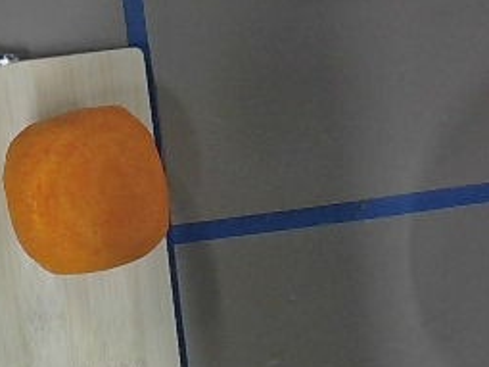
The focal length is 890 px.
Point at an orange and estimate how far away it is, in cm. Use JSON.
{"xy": [83, 170], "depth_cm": 35.9}
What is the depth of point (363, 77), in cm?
43.2
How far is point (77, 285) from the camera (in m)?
0.441
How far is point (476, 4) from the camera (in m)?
0.426
